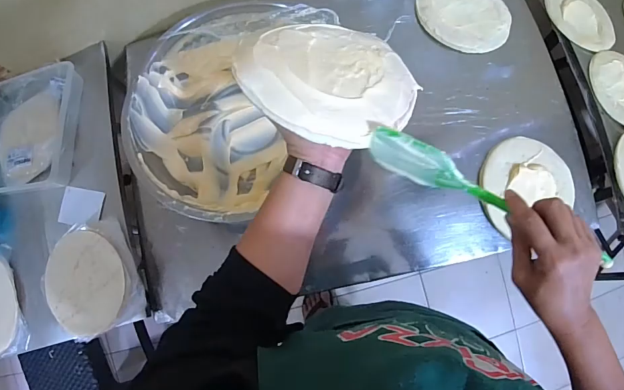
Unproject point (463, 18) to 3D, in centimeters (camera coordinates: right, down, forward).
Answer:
(30.1, -37.5, 75.2)

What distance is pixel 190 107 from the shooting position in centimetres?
74.9

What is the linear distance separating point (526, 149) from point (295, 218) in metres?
0.514

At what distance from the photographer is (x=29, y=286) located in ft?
2.222

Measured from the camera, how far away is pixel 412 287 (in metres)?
1.372

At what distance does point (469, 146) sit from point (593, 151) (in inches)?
22.56

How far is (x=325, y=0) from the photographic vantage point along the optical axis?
0.790 meters

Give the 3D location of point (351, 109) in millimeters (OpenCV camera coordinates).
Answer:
(37, -81, 382)

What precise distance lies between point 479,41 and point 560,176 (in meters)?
0.308

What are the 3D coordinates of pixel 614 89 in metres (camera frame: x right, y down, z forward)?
(0.651, -0.262, 0.704)

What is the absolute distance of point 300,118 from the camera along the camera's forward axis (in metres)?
0.365

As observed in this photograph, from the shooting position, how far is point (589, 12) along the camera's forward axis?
740mm

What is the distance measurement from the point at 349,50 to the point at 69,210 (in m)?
0.581

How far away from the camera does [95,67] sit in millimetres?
748

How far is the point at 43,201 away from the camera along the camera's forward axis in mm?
715

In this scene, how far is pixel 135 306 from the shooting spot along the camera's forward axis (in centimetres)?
63.0
